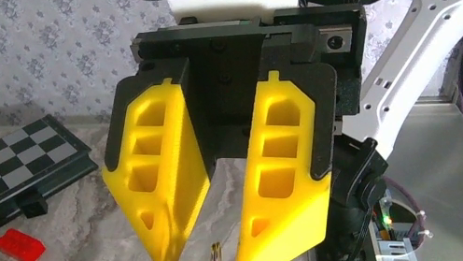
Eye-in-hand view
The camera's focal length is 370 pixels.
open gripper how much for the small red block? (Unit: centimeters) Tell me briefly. To fit around the small red block, the fingers should spread 3.3 cm.
